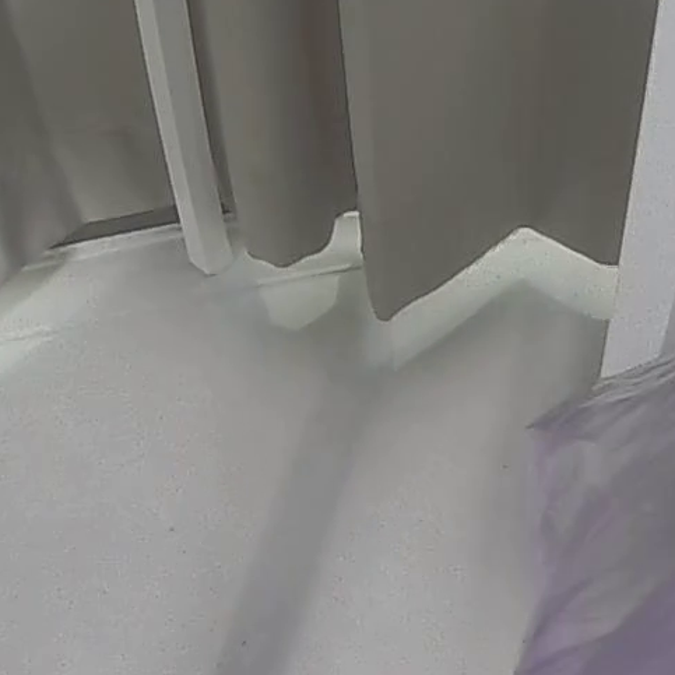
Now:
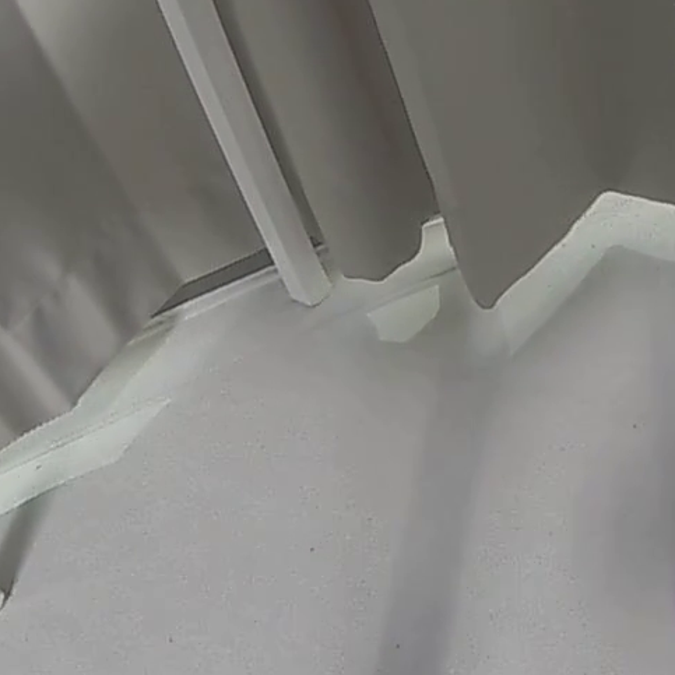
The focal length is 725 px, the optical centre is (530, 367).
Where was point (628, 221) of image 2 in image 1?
[538, 260]
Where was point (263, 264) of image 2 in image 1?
[168, 220]
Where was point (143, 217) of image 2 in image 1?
[57, 150]
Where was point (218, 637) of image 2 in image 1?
[65, 602]
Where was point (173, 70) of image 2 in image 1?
[124, 9]
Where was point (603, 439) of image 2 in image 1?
[472, 474]
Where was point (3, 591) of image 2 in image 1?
out of view
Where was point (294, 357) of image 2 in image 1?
[183, 324]
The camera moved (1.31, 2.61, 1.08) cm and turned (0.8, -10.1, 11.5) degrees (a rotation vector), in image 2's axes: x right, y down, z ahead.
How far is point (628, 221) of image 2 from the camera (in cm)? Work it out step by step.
Same point in image 1: (538, 260)
Lens distortion: small
Without the rotation = (538, 260) rotated by (-0.8, 10.1, -11.5) degrees = (645, 256)
Parallax in y = 256 − 221 = 35 px
Pixels from centre = 256 − 367 = -111 px
Depth = (focal length × move down − pixels from centre × move ahead) / parallax = (725 × 2.61 − (-111) × 1.08) / 35 = (1892.25 − (-119.88)) / 35 = 2012.13 / 35 = 57.5 cm
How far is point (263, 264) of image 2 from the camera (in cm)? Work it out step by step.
Same point in image 1: (168, 220)
Lens distortion: too large to triangulate
Estimated depth ≈ 59.8 cm
